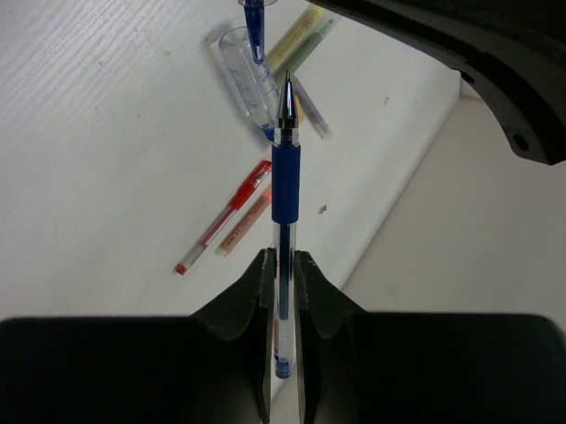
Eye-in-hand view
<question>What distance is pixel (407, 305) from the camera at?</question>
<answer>approx. 26.7 in</answer>
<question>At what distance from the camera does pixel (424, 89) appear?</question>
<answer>approx. 26.1 in</answer>
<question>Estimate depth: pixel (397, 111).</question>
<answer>approx. 23.9 in</answer>
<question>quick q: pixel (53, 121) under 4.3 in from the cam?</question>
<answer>no</answer>
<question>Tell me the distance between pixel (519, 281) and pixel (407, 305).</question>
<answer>approx. 7.7 in</answer>
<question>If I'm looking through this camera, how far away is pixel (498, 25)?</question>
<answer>approx. 3.2 in</answer>
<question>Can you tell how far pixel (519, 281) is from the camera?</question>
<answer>approx. 24.7 in</answer>
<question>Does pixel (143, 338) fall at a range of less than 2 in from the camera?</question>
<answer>yes</answer>
